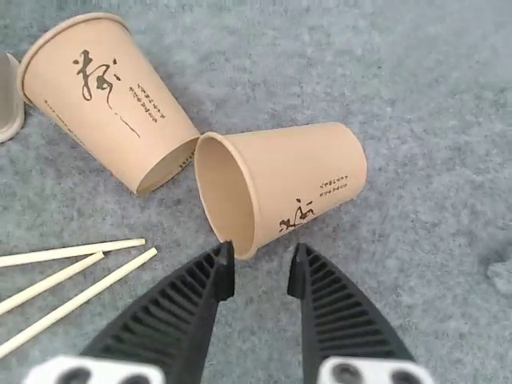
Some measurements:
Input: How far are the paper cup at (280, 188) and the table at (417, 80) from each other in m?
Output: roughly 0.209 m
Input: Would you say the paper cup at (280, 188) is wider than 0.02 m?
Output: yes
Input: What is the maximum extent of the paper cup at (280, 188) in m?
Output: roughly 0.102 m
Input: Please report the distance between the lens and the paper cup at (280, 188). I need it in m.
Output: roughly 0.179 m
